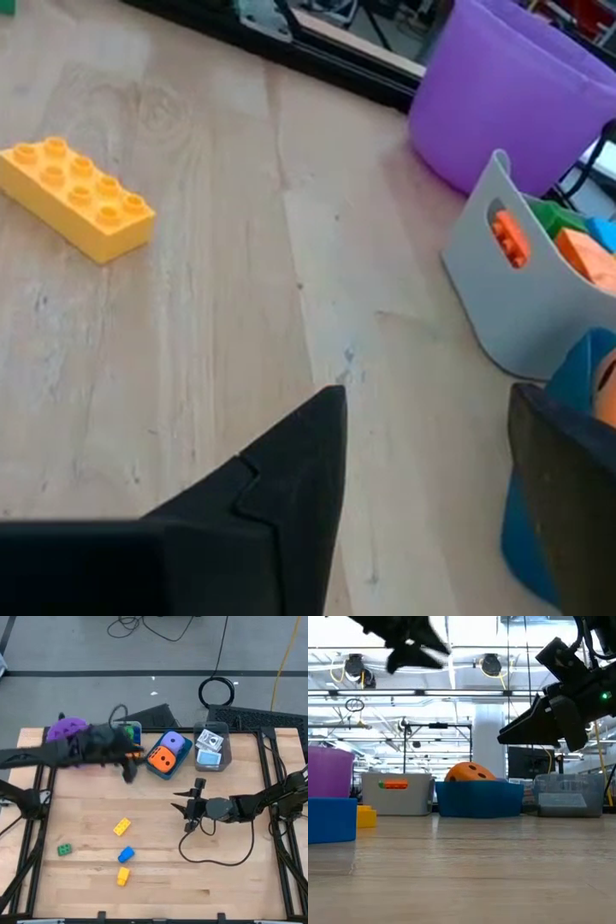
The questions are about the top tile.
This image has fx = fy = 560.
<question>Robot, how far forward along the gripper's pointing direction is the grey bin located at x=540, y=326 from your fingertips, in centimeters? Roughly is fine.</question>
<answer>About 19 centimeters, forward only.</answer>
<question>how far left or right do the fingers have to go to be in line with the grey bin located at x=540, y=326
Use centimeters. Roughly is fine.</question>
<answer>8 centimeters to the right to line up with the grey bin located at x=540, y=326.</answer>
